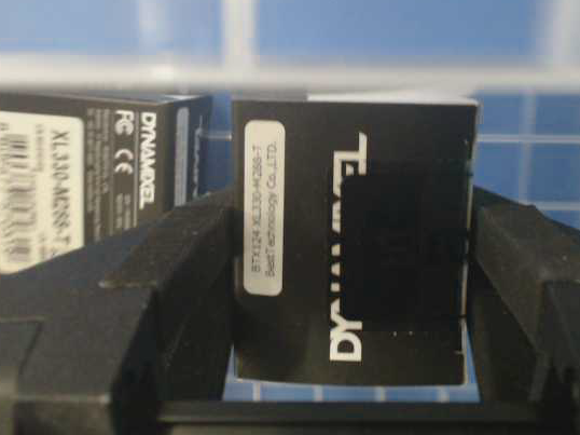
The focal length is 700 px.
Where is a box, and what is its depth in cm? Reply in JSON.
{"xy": [298, 165], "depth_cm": 13.3}
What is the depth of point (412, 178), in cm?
13.2
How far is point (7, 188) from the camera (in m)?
0.189
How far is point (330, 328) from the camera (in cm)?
13.9
